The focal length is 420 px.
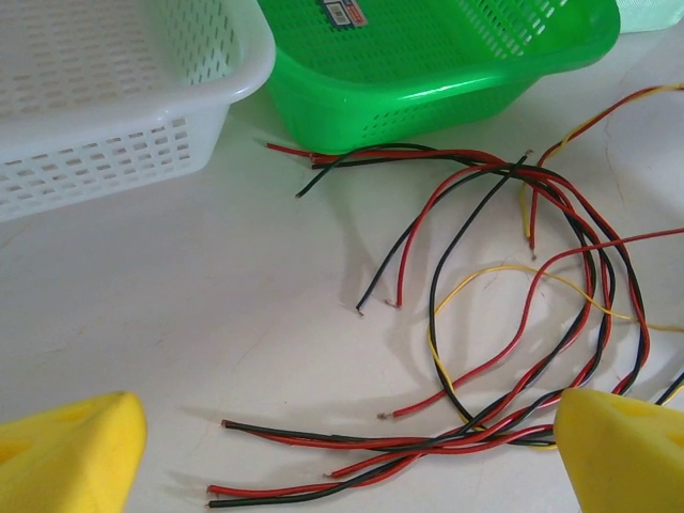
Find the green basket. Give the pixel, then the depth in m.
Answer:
[449,87], 0.229 m

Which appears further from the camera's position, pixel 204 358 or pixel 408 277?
pixel 408 277

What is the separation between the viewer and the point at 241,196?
0.932 ft

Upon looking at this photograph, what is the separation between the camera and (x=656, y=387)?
0.285 metres

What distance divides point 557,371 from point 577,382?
0.013m

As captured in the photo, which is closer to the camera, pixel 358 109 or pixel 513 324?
pixel 358 109

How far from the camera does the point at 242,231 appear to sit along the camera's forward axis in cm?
27.4

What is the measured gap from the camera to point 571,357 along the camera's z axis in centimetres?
28.2

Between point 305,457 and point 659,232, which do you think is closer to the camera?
point 305,457

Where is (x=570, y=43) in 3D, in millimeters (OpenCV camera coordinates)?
(167, -156, 306)

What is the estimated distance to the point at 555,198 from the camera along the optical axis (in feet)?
1.051

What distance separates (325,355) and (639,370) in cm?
21.9

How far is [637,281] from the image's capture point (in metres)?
0.319

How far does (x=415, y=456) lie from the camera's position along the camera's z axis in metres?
0.233

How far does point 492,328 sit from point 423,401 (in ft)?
0.232

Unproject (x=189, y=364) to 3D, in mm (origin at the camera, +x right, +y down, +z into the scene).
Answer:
(-86, 61, 235)

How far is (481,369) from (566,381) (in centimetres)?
6.2

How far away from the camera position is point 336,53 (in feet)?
1.158
